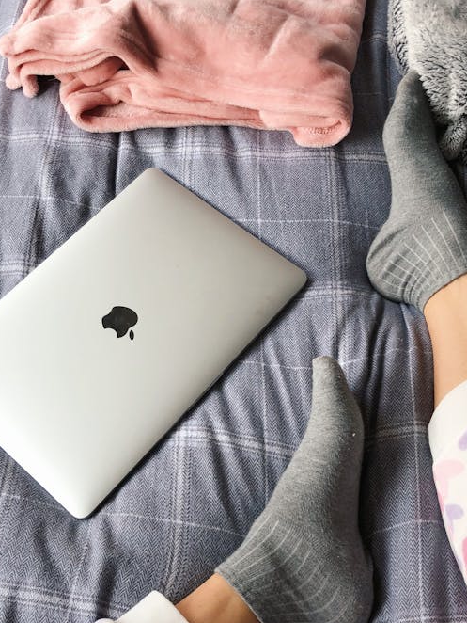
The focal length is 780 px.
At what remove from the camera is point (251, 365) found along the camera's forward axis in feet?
2.90

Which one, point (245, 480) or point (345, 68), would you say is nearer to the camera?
point (245, 480)

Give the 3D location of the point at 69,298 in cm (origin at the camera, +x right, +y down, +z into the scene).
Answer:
(-18, -1, 87)

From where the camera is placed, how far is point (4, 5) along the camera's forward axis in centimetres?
118

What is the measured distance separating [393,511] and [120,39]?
67 centimetres

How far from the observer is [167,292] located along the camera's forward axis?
0.89 m

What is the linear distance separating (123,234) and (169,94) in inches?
9.6

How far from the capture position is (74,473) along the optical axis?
0.78 meters

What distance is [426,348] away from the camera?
35.8 inches

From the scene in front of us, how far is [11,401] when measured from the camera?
808mm

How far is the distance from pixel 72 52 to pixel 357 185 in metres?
0.42

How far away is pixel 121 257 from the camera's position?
909mm

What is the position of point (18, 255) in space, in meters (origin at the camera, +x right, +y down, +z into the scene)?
(-0.26, -0.07, 0.95)

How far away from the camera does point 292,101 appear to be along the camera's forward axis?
1014 mm

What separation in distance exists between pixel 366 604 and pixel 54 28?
815 mm

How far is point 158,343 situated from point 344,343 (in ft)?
0.71

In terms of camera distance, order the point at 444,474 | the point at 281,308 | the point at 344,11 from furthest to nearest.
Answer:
the point at 344,11 → the point at 281,308 → the point at 444,474

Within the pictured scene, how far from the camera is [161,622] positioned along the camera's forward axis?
2.28 ft

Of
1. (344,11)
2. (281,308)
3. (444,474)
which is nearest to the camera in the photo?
(444,474)

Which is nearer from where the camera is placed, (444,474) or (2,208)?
(444,474)

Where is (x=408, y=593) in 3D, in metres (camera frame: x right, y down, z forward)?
(0.17, 0.27, 0.74)

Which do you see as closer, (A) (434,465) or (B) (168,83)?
(A) (434,465)

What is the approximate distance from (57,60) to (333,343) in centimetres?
53
